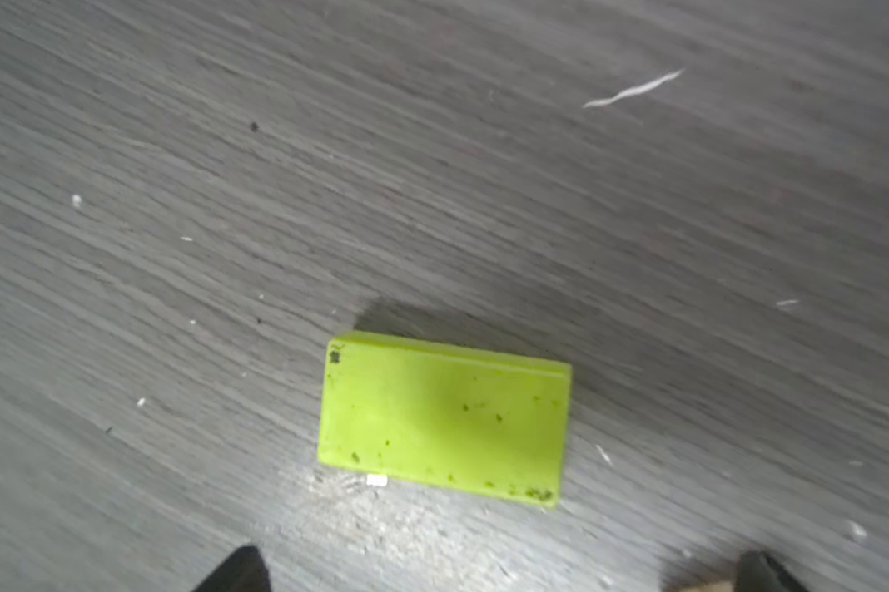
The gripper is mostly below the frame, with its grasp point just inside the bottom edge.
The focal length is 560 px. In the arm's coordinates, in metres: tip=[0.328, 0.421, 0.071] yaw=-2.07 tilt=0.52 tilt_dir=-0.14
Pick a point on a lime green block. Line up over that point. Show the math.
Lime green block: at (444, 415)
Going straight down, the gripper lands at: (531, 494)
Gap right in the picture ≈ -0.020 m
Gap up in the picture ≈ 0.016 m
Picture right, in the arm's axes = (cos(yaw), sin(yaw)) = (cos(-2.07), sin(-2.07)) = (-0.479, -0.878)
Picture up, in the arm's axes = (-sin(yaw), cos(yaw)) = (0.878, -0.479)
Move = gap right × picture right + gap up × picture up = -0.020 × (-0.479, -0.878) + 0.016 × (0.878, -0.479) = (0.024, 0.010) m
New position = tip + move = (0.328, 0.421) + (0.024, 0.010) = (0.352, 0.431) m
Length of the move = √(0.024² + 0.010²) = 0.026 m
Lined up to begin with (within 0.02 m)? 0.026 ≥ 0.02, so no
